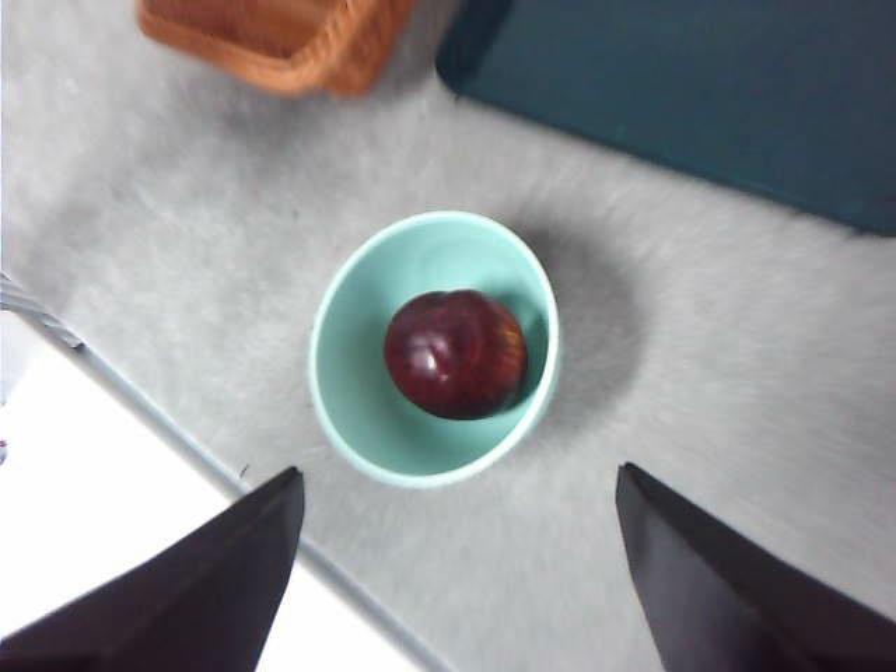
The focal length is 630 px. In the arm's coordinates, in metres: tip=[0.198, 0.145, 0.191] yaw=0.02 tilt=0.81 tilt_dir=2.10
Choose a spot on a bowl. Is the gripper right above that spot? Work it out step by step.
Bowl: pixel (352, 375)
Spot straight below the gripper: (644, 515)
Offset right in the picture ≈ -0.135 m
Offset up in the picture ≈ 0.069 m
Picture right, in the arm's axes = (cos(yaw), sin(yaw)) = (cos(0.02), sin(0.02)) = (1.000, 0.020)
Picture up, in the arm's axes = (-sin(yaw), cos(yaw)) = (-0.020, 1.000)
Move = offset right × picture right + offset up × picture up = -0.135 × (1.000, 0.020) + 0.069 × (-0.020, 1.000) = (-0.136, 0.066) m
Target = tip + move = (0.198, 0.145) + (-0.136, 0.066) = (0.062, 0.211) m
Length of the move = √((-0.136)² + 0.066²) = 0.151 m
Lined up (within 0.02 m)? 0.151 ≥ 0.02, so no
